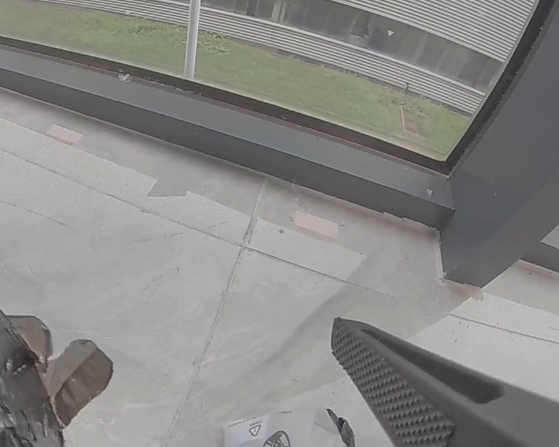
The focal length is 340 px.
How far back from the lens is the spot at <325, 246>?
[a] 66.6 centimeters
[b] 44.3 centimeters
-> [b]
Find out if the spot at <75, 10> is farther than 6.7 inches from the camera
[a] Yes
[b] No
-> [a]
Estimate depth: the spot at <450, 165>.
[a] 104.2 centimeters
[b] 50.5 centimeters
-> [b]
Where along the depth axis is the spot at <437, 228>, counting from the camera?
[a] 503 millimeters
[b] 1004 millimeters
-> [a]
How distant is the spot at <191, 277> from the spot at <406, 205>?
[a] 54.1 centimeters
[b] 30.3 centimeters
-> [b]
